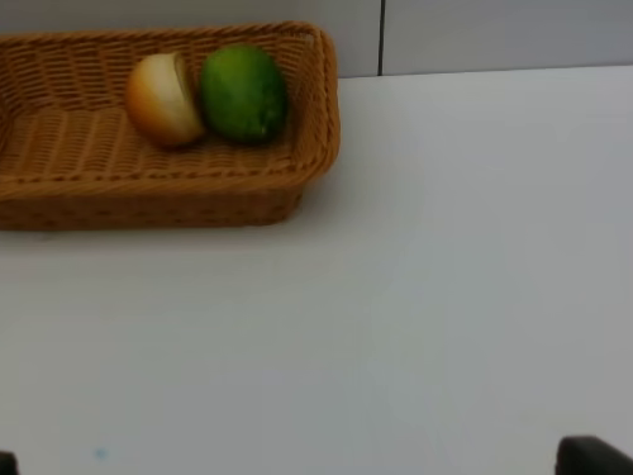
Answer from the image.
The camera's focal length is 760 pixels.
the green fruit at (243, 88) range from camera	20.6 inches.
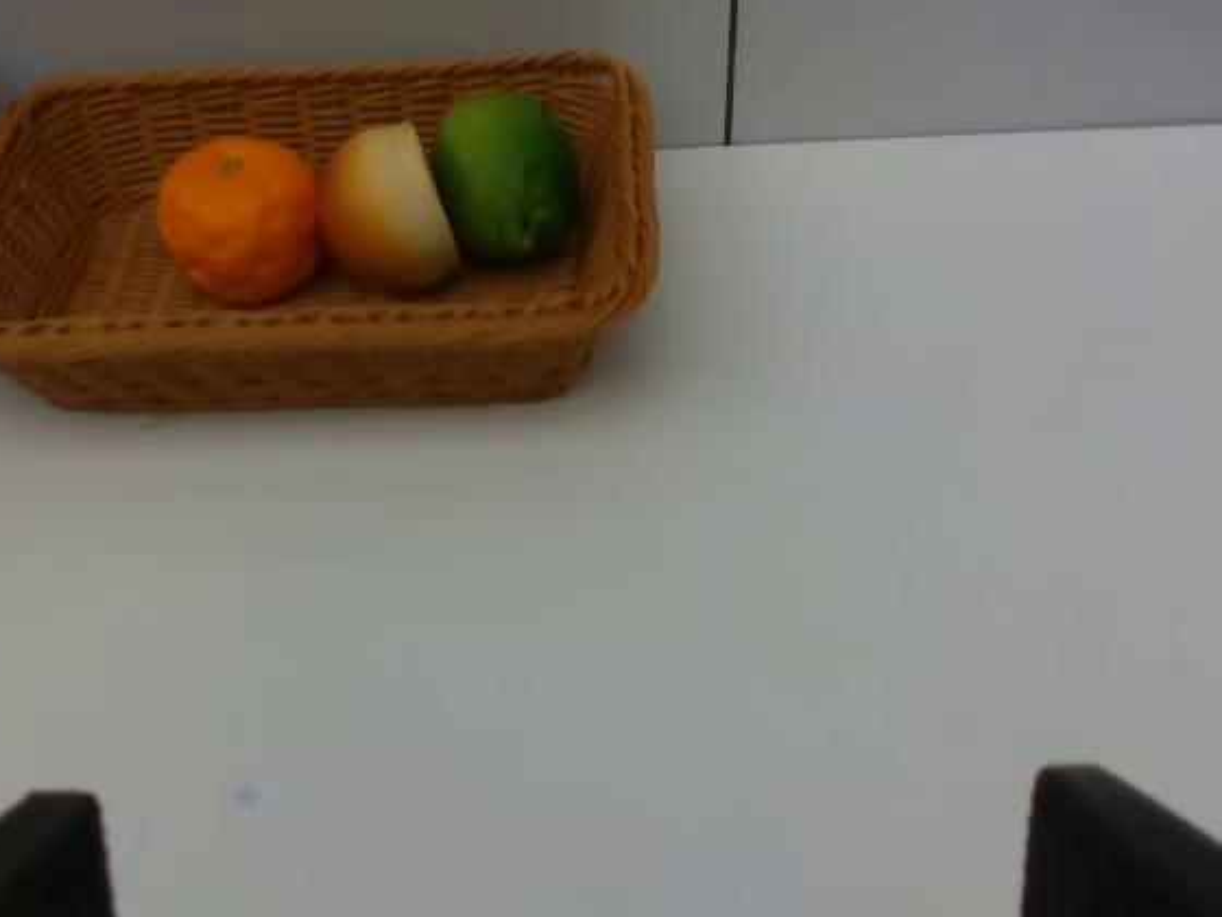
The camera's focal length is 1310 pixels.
the green fruit at (502, 153) range from camera	20.6 inches.
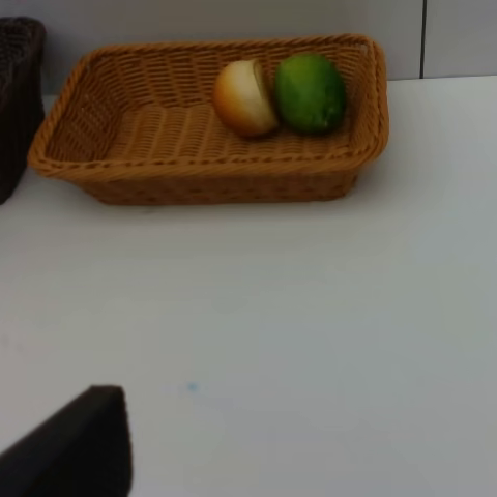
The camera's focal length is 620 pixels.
the tan basket at (133, 132) range from camera	23.0 inches.
